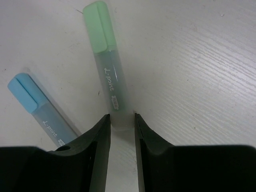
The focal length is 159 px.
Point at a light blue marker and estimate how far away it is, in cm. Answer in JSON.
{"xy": [40, 109], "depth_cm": 16.5}
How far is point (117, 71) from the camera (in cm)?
14.7
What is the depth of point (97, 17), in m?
0.144
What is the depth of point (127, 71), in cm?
15.2
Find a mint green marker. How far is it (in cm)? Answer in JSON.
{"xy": [108, 76], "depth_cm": 14.5}
